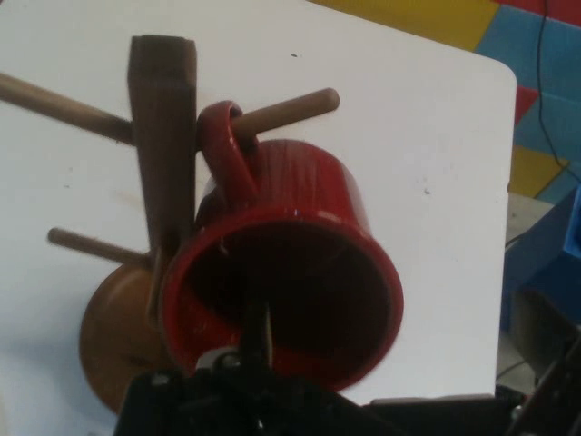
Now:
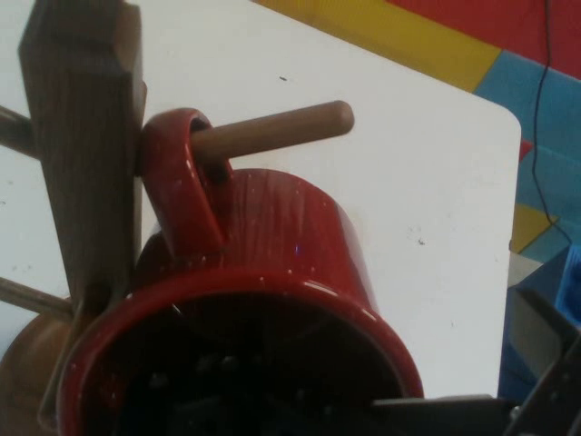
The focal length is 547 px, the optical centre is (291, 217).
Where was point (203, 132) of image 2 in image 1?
[238, 117]
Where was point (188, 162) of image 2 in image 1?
[231, 138]
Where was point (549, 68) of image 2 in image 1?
[547, 18]
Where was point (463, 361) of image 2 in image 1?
[468, 291]
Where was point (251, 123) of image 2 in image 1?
[271, 109]
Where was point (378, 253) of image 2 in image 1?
[388, 205]
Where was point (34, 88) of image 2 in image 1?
[136, 102]
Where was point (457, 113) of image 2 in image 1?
[455, 71]
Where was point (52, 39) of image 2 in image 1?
[146, 71]
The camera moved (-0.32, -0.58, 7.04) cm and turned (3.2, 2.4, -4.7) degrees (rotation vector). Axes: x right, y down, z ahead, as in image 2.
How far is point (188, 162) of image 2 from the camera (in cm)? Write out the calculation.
Match in image 1: (231, 138)
Lens distortion: small
Corrected for the turn = (231, 138) rotated by (-3.2, -2.4, 4.7) degrees = (214, 163)
Parallax in x = 214 - 188 = 26 px
Pixels from centre = 214 - 291 = -77 px
Depth = (focal length * move right - pixels from centre * move ahead) / parallax = (547 * (-0.32) - (-77) * 7.04) / 26 = (-175.04 - (-542.08)) / 26 = 367.04 / 26 = 14.1 cm
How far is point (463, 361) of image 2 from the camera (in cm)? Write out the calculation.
Match in image 1: (468, 291)
Lens distortion: small
Corrected for the turn = (468, 291) rotated by (-3.2, -2.4, 4.7) degrees = (437, 335)
Parallax in x = 437 - 463 = -26 px
Pixels from centre = 437 - 291 = 146 px
Depth = (focal length * move right - pixels from centre * move ahead) / parallax = (547 * (-0.32) - 146 * 7.04) / (-26) = (-175.04 - 1027.84) / (-26) = -1202.88 / (-26) = 46.3 cm
